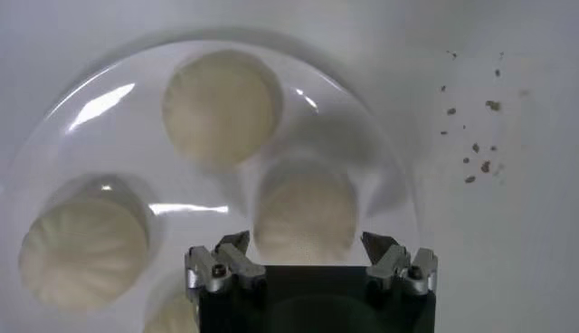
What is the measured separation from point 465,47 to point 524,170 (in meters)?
0.13

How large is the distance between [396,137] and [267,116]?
120mm

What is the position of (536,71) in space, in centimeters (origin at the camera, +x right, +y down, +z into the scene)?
(22.6, -8.9, 27.1)

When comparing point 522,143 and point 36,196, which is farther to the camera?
point 522,143

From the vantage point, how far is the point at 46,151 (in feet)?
0.72

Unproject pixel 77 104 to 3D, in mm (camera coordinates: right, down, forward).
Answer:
(-159, -47, 217)

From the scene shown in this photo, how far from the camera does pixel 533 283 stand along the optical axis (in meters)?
0.28

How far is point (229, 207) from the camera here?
0.816ft

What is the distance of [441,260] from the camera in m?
0.27

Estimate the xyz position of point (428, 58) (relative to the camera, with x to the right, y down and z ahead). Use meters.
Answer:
(0.121, -0.097, 0.262)

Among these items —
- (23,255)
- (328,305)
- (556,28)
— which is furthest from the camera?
(556,28)

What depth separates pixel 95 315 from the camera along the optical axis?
240mm

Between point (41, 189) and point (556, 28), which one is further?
point (556, 28)

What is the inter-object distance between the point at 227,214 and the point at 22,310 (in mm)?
170

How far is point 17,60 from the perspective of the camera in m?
0.23

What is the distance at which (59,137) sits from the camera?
0.22m

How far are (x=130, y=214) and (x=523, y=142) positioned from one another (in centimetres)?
34.8

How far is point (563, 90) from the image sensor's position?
27.4 cm

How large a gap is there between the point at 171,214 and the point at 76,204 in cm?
6.5

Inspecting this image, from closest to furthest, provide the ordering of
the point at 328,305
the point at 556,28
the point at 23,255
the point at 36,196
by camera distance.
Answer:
1. the point at 328,305
2. the point at 23,255
3. the point at 36,196
4. the point at 556,28

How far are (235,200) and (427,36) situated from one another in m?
0.22

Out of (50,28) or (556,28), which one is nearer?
(50,28)

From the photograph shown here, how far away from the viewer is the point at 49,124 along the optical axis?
0.21 m
